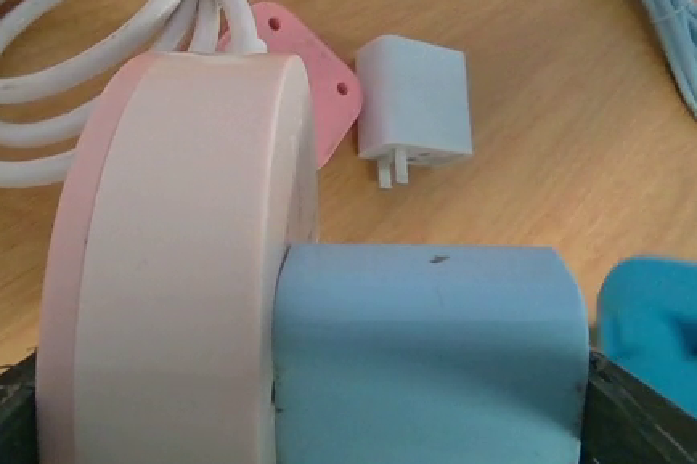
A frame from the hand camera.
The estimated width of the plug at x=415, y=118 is 49 mm.
